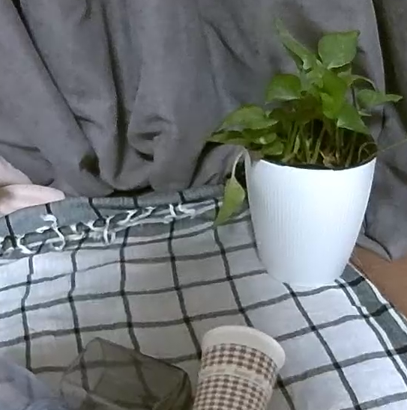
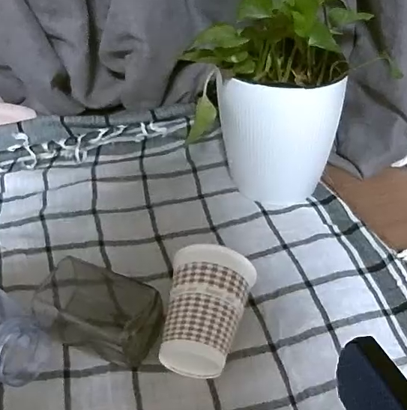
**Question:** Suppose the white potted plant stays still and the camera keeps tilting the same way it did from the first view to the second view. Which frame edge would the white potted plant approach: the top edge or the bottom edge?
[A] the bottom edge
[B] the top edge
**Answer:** B

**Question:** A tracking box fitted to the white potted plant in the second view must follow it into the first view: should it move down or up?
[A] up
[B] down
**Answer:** B

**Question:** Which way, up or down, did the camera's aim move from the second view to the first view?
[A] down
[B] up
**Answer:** B

